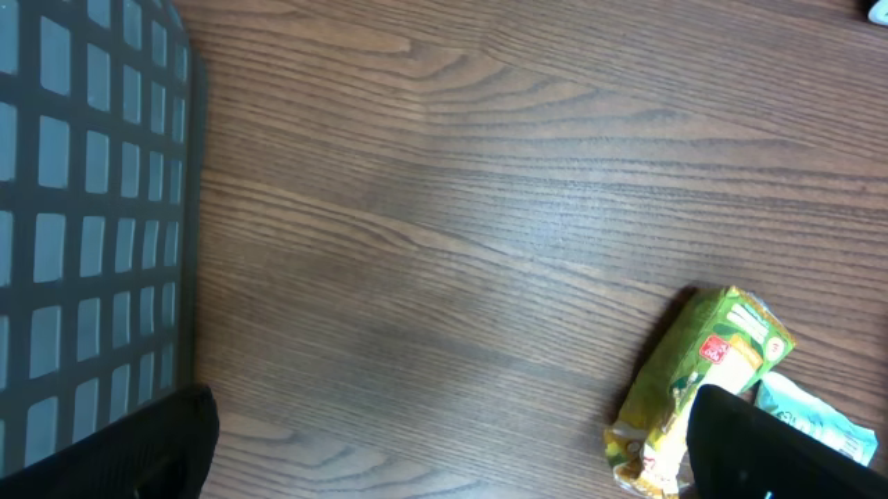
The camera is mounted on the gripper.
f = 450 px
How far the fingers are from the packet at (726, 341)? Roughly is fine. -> about 0.24 meters
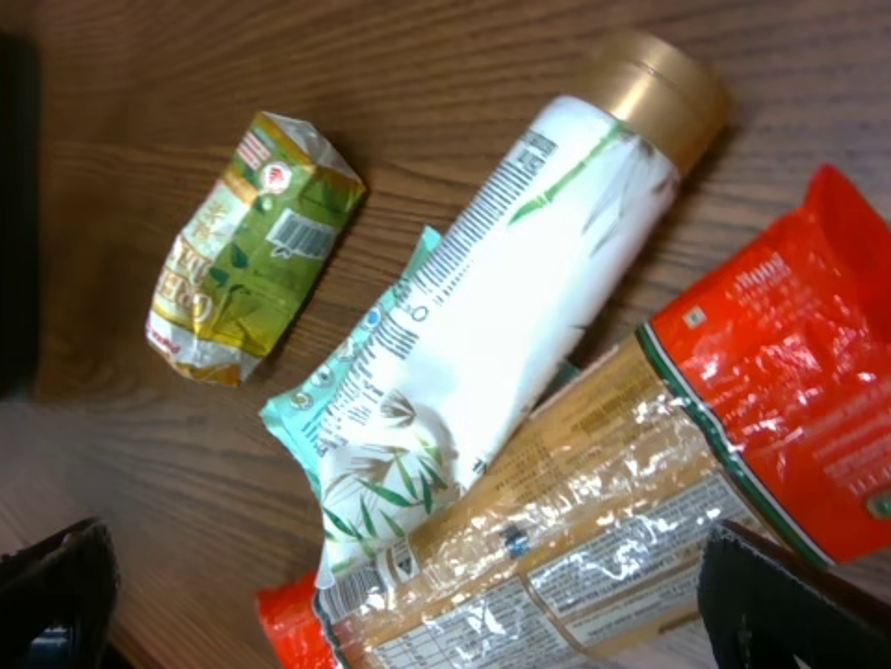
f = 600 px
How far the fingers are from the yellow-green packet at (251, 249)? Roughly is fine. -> about 0.22 meters
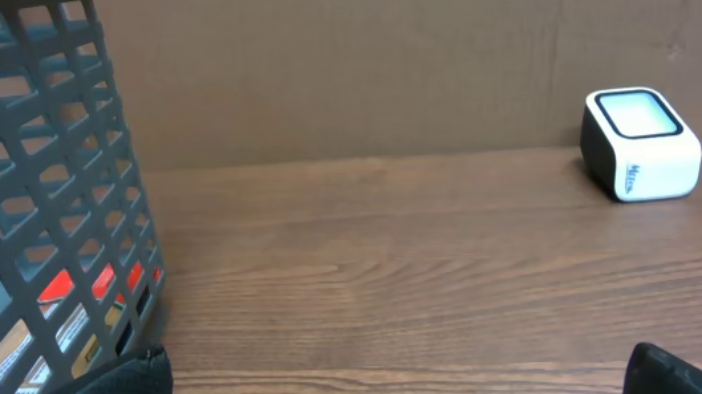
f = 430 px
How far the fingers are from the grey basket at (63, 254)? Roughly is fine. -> about 0.20 meters
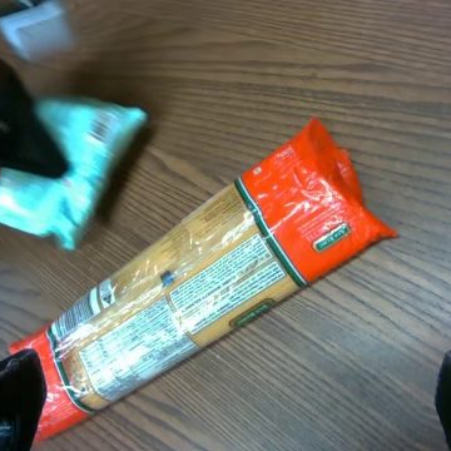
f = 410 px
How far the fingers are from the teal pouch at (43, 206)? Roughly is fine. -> about 0.27 meters
